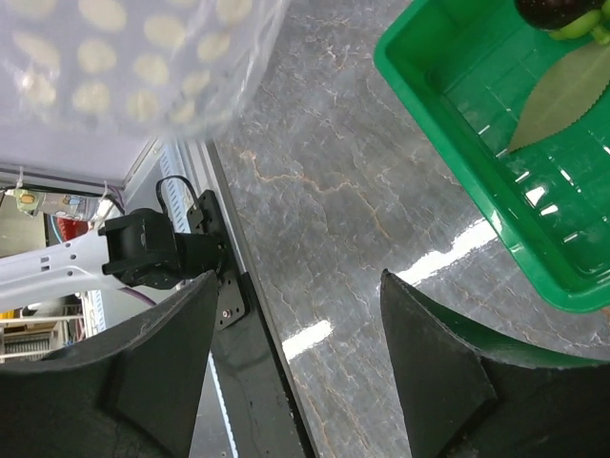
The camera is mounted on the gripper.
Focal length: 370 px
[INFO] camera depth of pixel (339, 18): 0.417 meters
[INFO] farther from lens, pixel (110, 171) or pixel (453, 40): Pixel (110, 171)
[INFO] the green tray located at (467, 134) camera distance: 0.304 meters
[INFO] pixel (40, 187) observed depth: 0.702 meters
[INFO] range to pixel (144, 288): 0.671 meters
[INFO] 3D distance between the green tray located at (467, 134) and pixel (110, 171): 0.701 meters
